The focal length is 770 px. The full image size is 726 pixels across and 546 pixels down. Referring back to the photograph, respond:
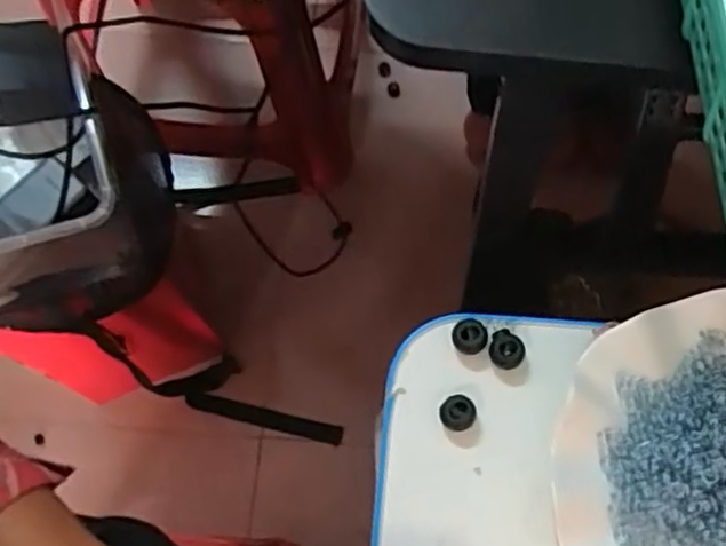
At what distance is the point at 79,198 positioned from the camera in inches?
29.65

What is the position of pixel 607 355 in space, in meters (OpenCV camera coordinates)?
(0.119, 0.041, 0.361)

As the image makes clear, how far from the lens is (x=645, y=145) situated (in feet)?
1.64

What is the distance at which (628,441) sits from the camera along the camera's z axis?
349 mm

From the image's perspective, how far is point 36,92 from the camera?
0.79m

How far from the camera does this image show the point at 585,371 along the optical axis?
1.179 feet

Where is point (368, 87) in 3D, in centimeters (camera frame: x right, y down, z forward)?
(1.5, -26.9, 121.9)

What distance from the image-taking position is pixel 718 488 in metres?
0.33

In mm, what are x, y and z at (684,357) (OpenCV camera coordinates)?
(158, 42, 363)

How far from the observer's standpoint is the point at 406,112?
1217 millimetres

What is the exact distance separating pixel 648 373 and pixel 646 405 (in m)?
0.02

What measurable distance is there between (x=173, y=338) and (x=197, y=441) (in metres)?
0.17

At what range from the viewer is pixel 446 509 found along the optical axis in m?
0.36

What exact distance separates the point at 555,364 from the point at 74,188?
0.53 meters

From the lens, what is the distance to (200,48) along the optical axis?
1211 millimetres
